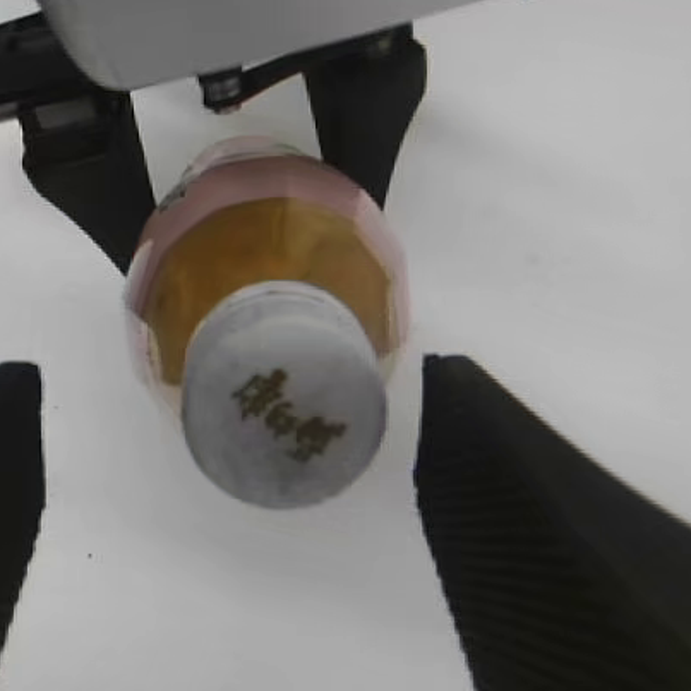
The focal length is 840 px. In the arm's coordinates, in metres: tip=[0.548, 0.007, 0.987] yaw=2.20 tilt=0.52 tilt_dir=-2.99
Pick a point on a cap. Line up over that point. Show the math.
Cap: at (285, 400)
Going straight down, the gripper lands at: (237, 425)
Gap right in the picture ≈ 0.006 m
Gap up in the picture ≈ 0.003 m
Picture right, in the arm's axes = (cos(yaw), sin(yaw)) = (cos(2.20), sin(2.20)) = (-0.589, 0.808)
Picture up, in the arm's axes = (-sin(yaw), cos(yaw)) = (-0.808, -0.589)
Move = gap right × picture right + gap up × picture up = 0.006 × (-0.589, 0.808) + 0.003 × (-0.808, -0.589) = (-0.006, 0.003) m
Goal = tip + move = (0.548, 0.007) + (-0.006, 0.003) = (0.542, 0.010) m
Length of the move = √((-0.006)² + 0.003²) = 0.007 m
Lined up to begin with (within 0.02 m)? 0.007 < 0.02, so yes
